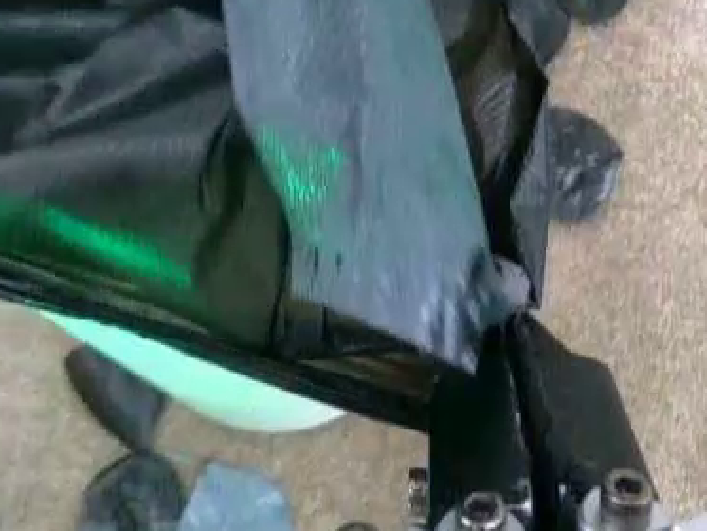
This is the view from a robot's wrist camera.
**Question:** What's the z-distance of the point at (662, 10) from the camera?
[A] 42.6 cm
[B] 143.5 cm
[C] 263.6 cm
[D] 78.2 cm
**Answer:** A

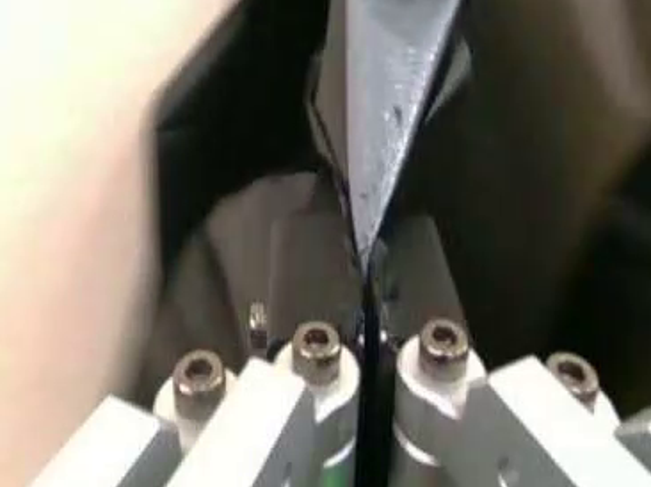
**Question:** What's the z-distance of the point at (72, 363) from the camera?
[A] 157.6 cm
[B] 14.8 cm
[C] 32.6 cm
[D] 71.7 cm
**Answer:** C

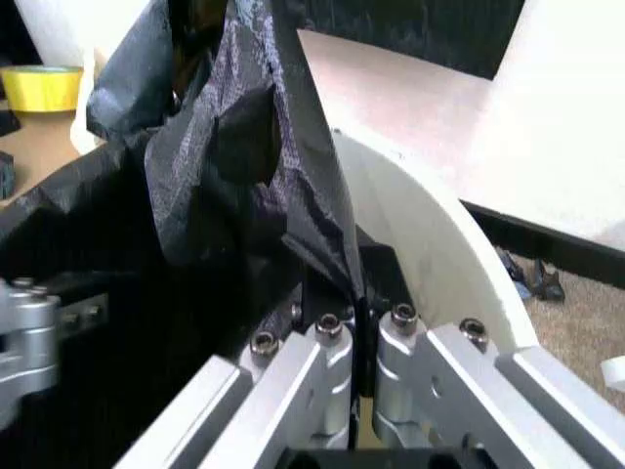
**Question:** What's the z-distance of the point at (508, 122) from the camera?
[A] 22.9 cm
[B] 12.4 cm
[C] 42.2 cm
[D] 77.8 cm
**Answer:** C

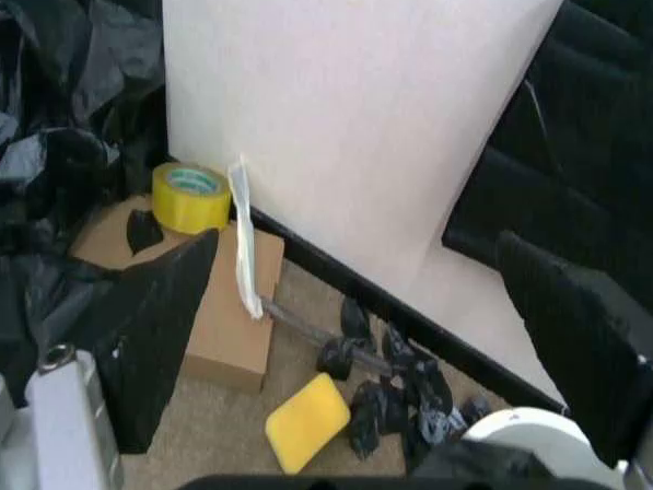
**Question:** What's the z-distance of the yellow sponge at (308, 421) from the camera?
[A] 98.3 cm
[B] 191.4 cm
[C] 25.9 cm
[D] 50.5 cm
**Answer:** D

